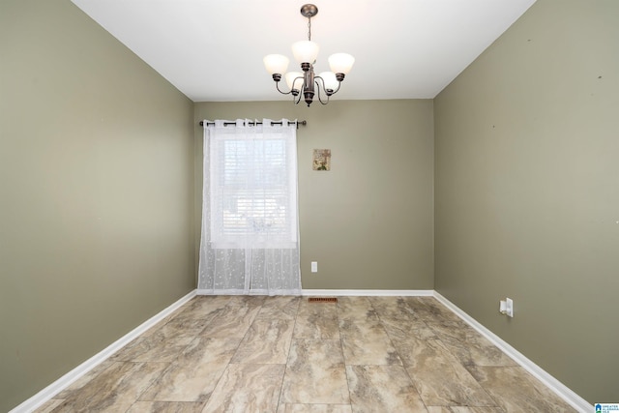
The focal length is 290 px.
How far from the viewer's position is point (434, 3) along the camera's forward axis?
76.2 inches

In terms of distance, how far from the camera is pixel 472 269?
9.05 ft

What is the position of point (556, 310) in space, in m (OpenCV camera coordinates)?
(1.53, 0.65, 1.78)

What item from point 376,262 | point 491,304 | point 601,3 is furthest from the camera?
point 376,262

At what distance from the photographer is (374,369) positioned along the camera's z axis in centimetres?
202

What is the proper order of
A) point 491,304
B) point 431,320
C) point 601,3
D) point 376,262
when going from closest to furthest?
point 601,3 < point 491,304 < point 431,320 < point 376,262

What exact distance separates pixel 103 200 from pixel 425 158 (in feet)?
11.4

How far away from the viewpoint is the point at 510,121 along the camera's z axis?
2199mm

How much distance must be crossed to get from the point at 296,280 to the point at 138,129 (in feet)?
7.91

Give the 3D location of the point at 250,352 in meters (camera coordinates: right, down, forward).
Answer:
(-0.46, 1.16, 2.28)

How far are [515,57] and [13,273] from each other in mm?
3491

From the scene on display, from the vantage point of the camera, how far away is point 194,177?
3805 mm

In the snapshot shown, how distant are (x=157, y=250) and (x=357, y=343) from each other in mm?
2128

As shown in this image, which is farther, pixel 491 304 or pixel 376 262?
pixel 376 262

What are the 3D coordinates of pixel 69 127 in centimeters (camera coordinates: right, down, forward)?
(-159, -52, 190)

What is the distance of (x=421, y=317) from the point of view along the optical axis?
2980 millimetres

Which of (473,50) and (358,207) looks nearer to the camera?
(473,50)

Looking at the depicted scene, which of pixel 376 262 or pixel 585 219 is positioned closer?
pixel 585 219

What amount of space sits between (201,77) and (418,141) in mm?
2703

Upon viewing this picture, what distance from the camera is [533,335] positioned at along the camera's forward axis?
1968 mm

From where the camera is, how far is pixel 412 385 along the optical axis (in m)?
1.85

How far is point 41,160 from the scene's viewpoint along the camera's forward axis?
170cm

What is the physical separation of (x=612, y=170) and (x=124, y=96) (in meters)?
3.34
